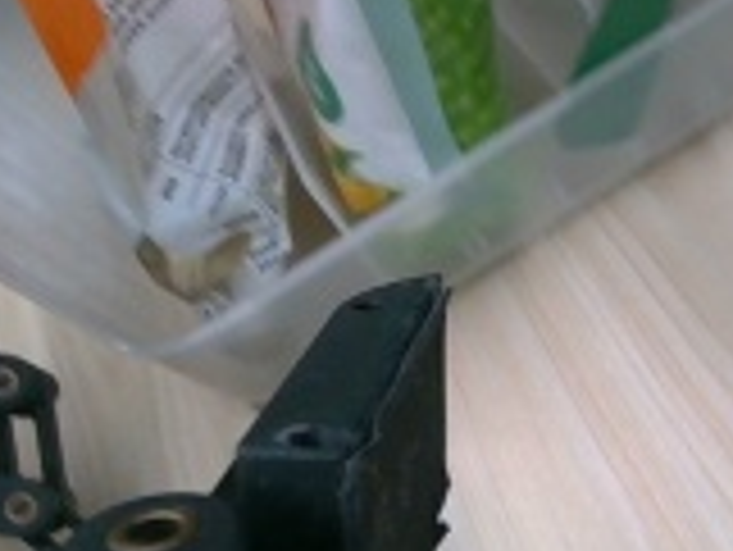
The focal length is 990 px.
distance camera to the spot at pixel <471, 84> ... 0.239 m
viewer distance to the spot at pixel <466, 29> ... 0.234 m
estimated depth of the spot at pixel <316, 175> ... 0.265 m
